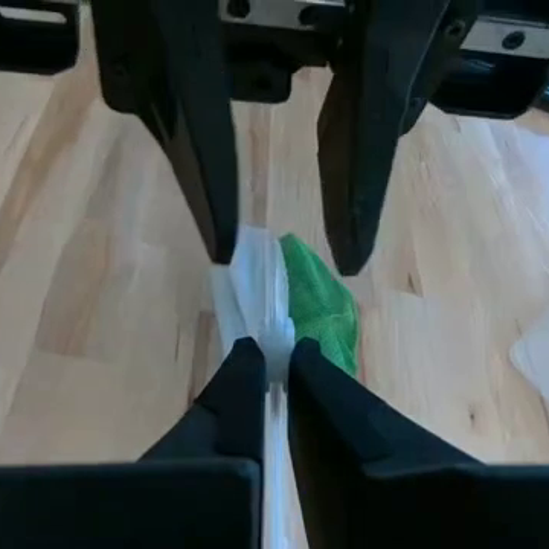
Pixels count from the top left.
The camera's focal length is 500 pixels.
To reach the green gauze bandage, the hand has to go right.
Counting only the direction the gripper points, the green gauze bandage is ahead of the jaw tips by 17cm.
